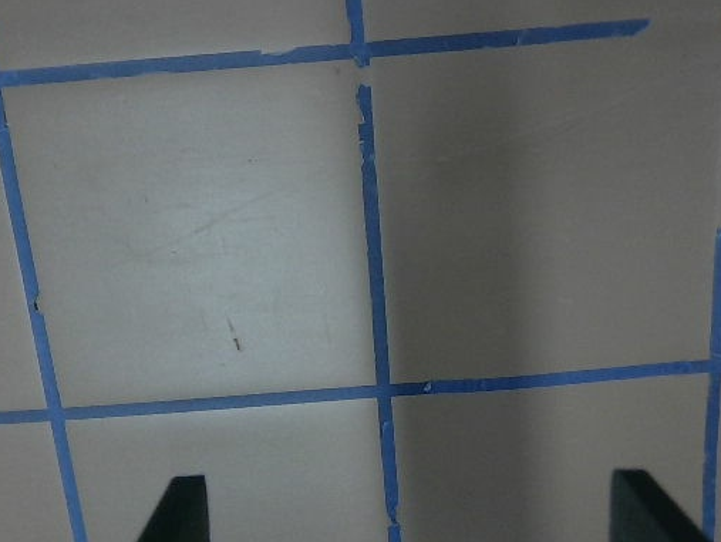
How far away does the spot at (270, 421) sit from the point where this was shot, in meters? around 0.492 m
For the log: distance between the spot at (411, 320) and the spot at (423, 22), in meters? around 0.202 m
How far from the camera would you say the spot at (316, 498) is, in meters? around 0.510 m
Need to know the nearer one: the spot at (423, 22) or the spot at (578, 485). the spot at (423, 22)
